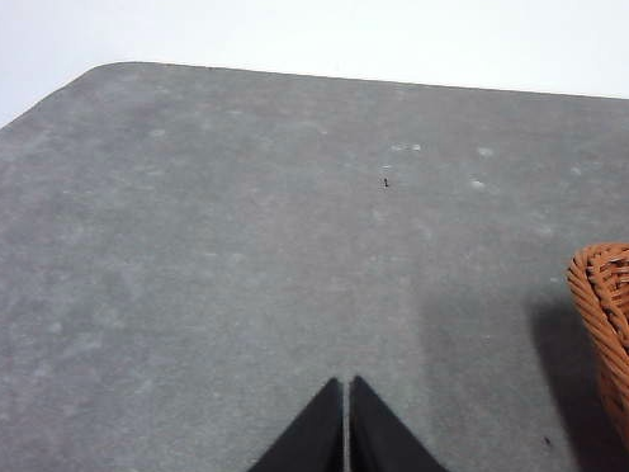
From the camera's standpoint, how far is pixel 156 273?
36.5cm

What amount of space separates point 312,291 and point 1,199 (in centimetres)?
24.6

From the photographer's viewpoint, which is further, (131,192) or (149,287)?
(131,192)

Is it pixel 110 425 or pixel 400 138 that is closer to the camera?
pixel 110 425

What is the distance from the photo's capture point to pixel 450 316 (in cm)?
33.7

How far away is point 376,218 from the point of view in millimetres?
433

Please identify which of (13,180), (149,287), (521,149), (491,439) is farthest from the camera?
(521,149)

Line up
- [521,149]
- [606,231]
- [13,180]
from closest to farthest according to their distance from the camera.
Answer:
[606,231] < [13,180] < [521,149]

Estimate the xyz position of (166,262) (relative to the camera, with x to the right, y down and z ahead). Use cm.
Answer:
(-9.4, 1.7, 37.7)

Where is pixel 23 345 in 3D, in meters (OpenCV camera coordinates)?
(-0.149, 0.057, 0.307)

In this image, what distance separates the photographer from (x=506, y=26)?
2.243ft

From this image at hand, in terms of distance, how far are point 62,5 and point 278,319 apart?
22.87 inches

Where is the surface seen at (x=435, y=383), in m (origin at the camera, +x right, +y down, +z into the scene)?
(0.062, 0.076, 0.290)

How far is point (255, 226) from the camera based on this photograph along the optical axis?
16.44 inches

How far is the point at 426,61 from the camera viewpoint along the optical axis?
2.342 feet

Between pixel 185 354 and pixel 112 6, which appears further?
pixel 112 6

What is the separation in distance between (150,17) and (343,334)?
0.553m

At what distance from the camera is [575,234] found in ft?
1.389

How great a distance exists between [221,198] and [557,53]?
480 millimetres

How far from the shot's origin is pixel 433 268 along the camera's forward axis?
37.9cm

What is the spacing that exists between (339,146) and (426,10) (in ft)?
0.821

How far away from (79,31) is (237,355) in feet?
1.928

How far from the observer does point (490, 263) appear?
38.7 centimetres
